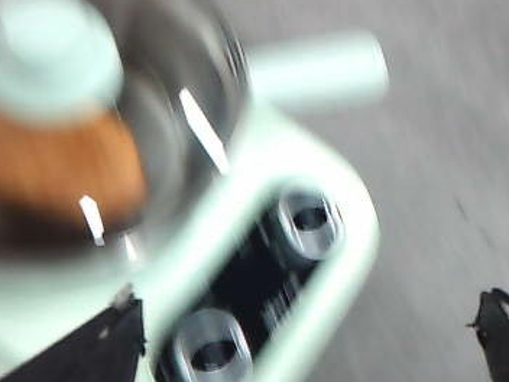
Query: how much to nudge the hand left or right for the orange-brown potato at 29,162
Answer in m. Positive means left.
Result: +0.107
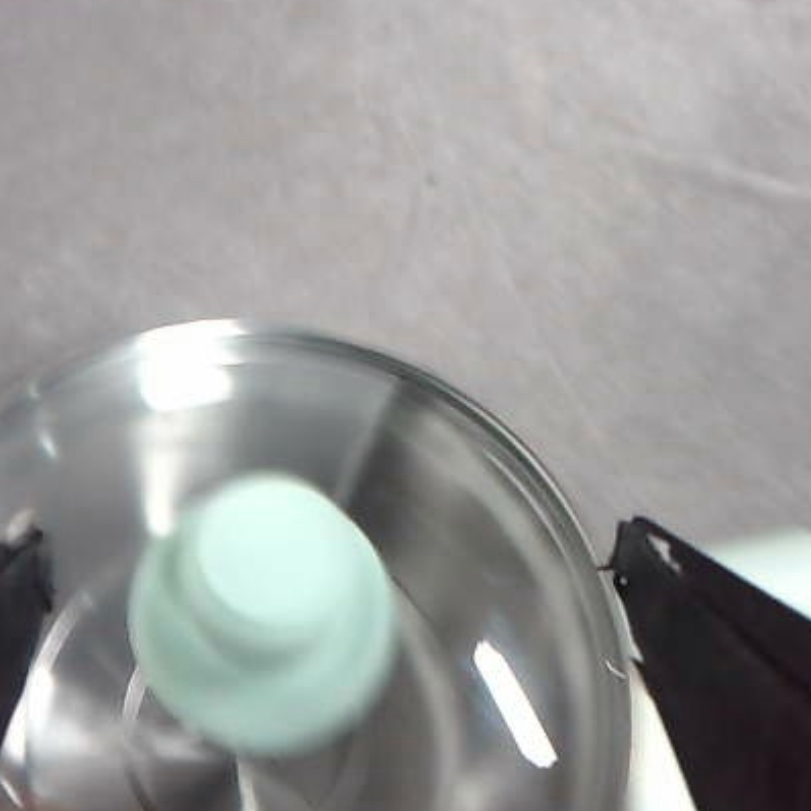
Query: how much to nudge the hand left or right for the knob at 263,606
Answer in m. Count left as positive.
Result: +0.013
